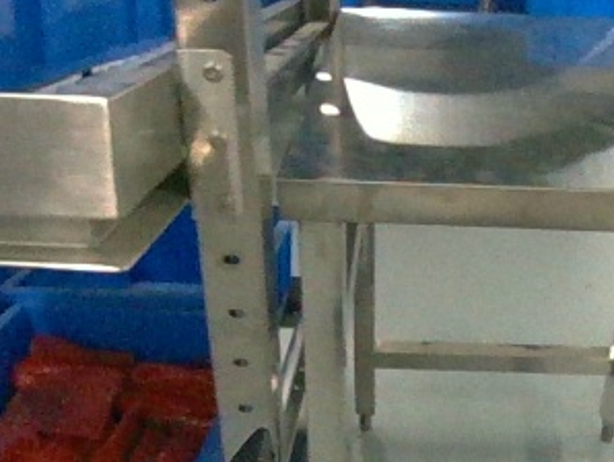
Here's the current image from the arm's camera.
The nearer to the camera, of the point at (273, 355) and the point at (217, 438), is the point at (273, 355).
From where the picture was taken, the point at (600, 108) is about 86.1cm away.
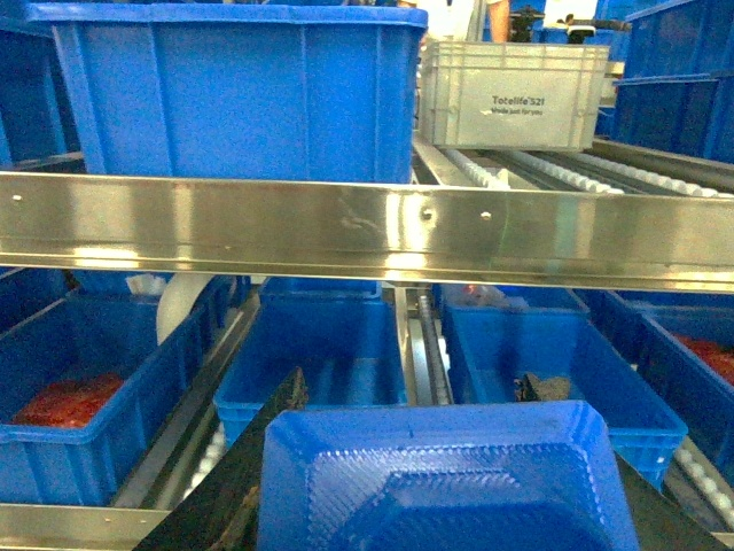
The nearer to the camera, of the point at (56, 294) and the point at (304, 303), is the point at (304, 303).
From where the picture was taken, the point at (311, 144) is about 43.8cm away.
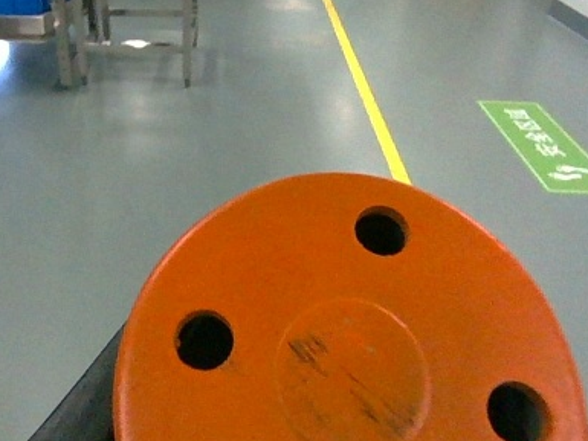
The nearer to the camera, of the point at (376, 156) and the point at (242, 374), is the point at (242, 374).
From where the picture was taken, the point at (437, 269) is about 7.2cm away.
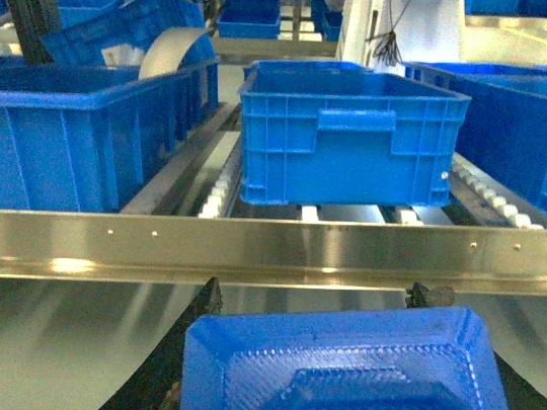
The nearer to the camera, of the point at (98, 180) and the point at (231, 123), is the point at (98, 180).
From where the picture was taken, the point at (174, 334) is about 8.1cm away.
